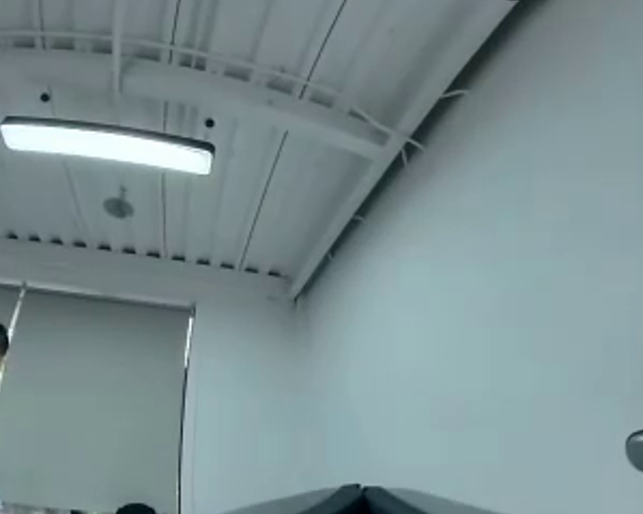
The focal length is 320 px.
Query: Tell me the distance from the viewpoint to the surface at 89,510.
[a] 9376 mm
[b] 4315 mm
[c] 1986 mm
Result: [c] 1986 mm
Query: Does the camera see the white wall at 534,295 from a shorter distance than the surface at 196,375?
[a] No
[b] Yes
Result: [b] Yes
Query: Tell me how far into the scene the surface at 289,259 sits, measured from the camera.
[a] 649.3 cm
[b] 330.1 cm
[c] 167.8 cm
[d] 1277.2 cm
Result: [b] 330.1 cm
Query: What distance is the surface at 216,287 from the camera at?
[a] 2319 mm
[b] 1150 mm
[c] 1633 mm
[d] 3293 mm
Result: [d] 3293 mm
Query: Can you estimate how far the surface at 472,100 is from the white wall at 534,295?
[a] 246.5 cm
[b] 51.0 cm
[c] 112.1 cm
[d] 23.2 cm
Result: [c] 112.1 cm
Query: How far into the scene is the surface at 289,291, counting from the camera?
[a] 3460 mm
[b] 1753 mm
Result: [a] 3460 mm
